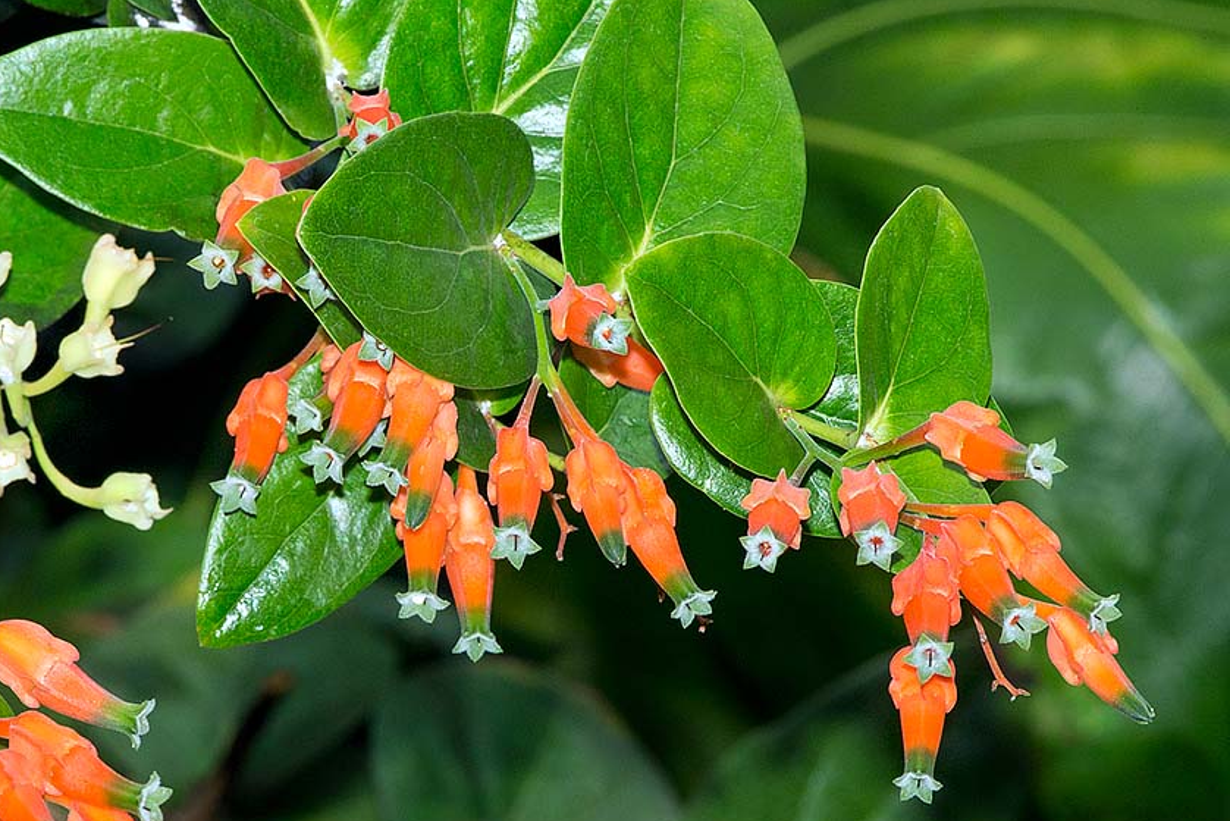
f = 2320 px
what is distance of the white flower bud @ 113,276 to the camera
Measure in cm.
29.4
Range to the orange corolla tube @ 471,567? Measure in cm.
27.0
What's the camera depth reading for pixel 476,432? Measure in cm.
27.6
what is distance of pixel 455,80 to the camera
Measure in cm.
29.1
Find the depth of pixel 464,363. Measure in cm.
26.4
Find the distance between pixel 705,100 and the camera. Measure in cm.
28.0
Quick check: how far is the white flower bud @ 113,276 from the orange corolla tube @ 471,567? Measure in cm.
6.2
